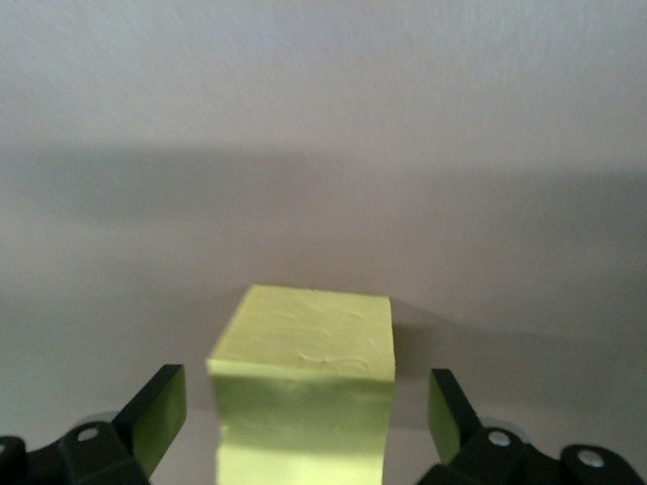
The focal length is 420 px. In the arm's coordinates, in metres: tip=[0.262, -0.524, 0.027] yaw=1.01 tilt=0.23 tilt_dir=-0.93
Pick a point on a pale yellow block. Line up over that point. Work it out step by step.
Pale yellow block: at (301, 366)
Going straight down, the gripper lands at: (307, 389)
Error right in the picture: about 0.002 m
Error up in the picture: about 0.026 m
Picture right, in the arm's axes = (cos(yaw), sin(yaw)) = (cos(1.01), sin(1.01)) = (0.532, 0.847)
Picture up, in the arm's axes = (-sin(yaw), cos(yaw)) = (-0.847, 0.532)
Move = error right * picture right + error up * picture up = 0.002 * (0.532, 0.847) + 0.026 * (-0.847, 0.532) = (-0.021, 0.016) m
Target = tip + move = (0.262, -0.524) + (-0.021, 0.016) = (0.241, -0.508) m
Length of the move = sqrt((-0.021)^2 + 0.016^2) = 0.026 m
Lined up before moving (within 0.02 m)? 0.026 >= 0.02, so no
